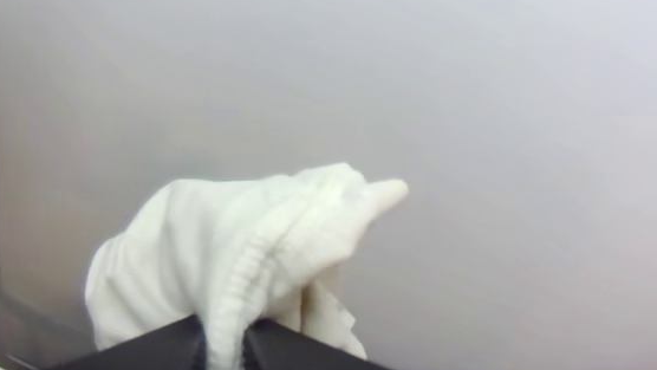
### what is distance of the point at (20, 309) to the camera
66.7 centimeters.

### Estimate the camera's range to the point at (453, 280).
61.8 centimeters.

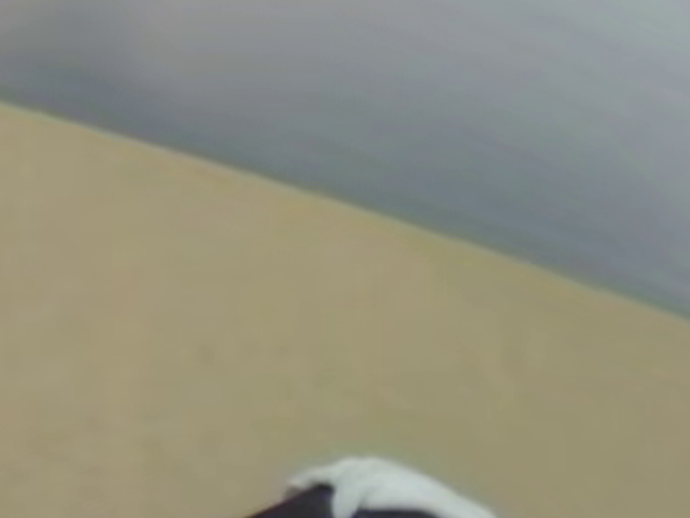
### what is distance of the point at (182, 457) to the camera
30.1 centimeters.

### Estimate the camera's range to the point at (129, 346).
33.2 centimeters.

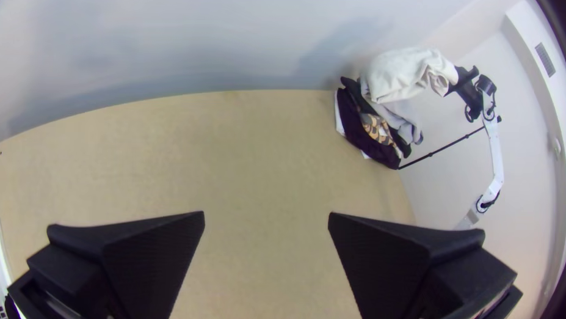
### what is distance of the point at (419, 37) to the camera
76.7 centimeters.

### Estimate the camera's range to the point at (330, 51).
67.9 centimeters.

